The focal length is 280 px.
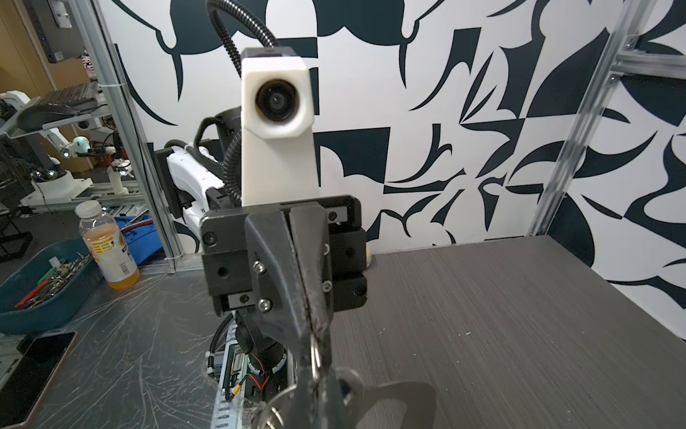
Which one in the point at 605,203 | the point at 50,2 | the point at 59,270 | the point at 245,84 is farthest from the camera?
the point at 605,203

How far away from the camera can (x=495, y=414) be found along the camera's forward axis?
446mm

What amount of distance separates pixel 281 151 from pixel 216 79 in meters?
0.497

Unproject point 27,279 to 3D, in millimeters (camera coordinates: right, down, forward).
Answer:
(-712, 137, 563)

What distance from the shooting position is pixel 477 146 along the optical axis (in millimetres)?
735

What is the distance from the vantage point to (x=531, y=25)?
2.031 feet

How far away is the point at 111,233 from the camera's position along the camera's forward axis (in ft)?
1.826

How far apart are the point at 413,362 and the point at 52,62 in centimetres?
76.7

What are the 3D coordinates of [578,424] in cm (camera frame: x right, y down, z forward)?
(34.6, 29.1, 44.5)

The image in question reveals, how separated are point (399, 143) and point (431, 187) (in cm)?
15.7

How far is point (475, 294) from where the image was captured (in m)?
0.648

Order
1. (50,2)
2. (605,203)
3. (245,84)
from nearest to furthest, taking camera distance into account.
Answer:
(245,84), (50,2), (605,203)

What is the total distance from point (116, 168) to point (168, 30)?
65.5 centimetres

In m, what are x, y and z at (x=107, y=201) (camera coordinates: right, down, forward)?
(-0.838, -0.043, 0.924)

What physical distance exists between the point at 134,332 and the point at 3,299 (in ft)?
0.962

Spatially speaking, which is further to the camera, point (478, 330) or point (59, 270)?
point (59, 270)

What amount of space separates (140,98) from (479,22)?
69.2 cm

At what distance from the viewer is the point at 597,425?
447 millimetres

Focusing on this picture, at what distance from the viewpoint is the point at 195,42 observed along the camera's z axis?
20.01 inches

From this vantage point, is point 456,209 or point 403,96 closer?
point 403,96

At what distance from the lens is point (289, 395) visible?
1.428ft

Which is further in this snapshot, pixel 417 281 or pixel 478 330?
pixel 417 281

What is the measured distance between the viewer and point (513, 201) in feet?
2.765
